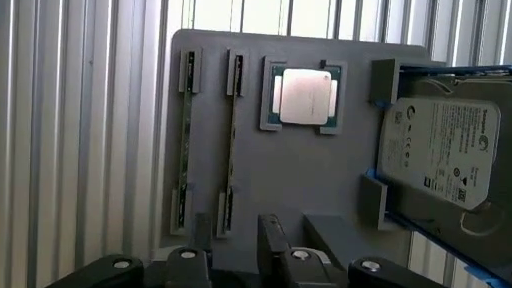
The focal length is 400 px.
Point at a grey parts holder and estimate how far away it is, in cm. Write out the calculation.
Pixel: (293, 172)
Endpoints: (166, 147), (375, 161)
Size in pixels = √((375 − 166)² + (161 − 147)²) = 209 px
Real size ≈ 17.1 cm
Distance from the camera = focal length × real size / size in pixels = 400 × 17.1 / 209 = 32.7 cm
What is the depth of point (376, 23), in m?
0.324
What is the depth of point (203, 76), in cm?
31.6
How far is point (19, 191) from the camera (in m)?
0.328
